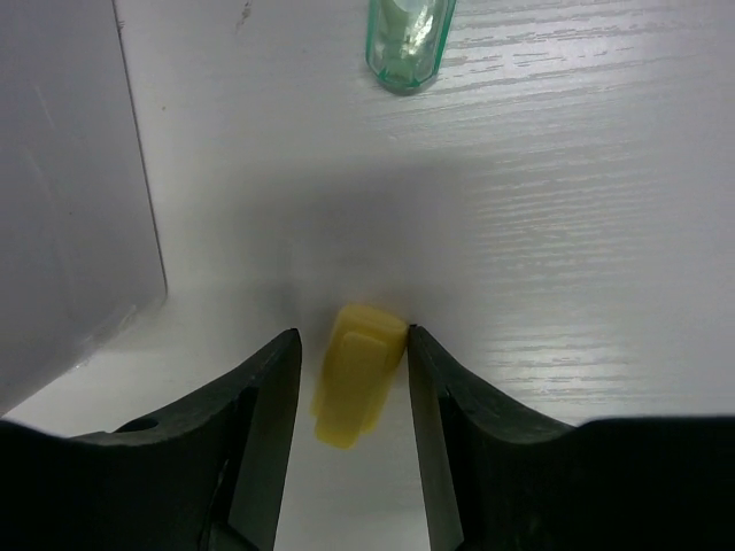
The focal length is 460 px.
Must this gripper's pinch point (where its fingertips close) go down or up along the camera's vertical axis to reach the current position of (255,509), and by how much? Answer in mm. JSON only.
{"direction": "down", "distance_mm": 25}

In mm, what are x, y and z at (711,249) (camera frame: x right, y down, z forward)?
(101, -9, 132)

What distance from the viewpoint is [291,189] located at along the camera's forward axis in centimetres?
14.1

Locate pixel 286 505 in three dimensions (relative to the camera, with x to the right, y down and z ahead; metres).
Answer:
(-0.032, 0.088, 0.175)

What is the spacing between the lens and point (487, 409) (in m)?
0.081

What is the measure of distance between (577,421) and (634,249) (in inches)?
2.37

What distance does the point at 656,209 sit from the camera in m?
0.131

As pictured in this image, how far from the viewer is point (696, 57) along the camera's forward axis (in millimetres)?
119

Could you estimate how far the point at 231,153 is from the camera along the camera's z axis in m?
0.139

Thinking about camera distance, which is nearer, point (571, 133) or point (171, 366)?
point (571, 133)

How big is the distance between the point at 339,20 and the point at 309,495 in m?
0.162

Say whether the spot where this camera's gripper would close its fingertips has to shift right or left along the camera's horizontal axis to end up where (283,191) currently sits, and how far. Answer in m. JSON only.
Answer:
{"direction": "left", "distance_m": 0.022}

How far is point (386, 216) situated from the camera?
0.140 metres

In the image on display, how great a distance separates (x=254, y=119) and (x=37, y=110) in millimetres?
54

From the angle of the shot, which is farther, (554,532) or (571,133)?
(571,133)

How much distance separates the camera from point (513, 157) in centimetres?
13.1

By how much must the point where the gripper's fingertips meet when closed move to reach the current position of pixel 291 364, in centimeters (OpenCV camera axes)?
(-1.6, 0.4, -2.6)

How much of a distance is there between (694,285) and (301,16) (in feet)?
0.458

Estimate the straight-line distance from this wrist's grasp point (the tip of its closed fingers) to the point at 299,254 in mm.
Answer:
32

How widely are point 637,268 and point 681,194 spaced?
2.4 cm

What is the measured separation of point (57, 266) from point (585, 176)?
5.64 inches

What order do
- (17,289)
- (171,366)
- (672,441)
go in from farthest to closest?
(171,366) > (17,289) > (672,441)

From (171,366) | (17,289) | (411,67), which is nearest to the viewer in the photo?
(17,289)

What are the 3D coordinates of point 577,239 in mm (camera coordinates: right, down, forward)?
(62, -12, 135)

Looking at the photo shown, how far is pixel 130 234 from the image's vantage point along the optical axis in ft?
0.454

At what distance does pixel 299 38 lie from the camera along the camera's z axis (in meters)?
0.128

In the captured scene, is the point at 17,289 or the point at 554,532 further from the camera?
the point at 17,289
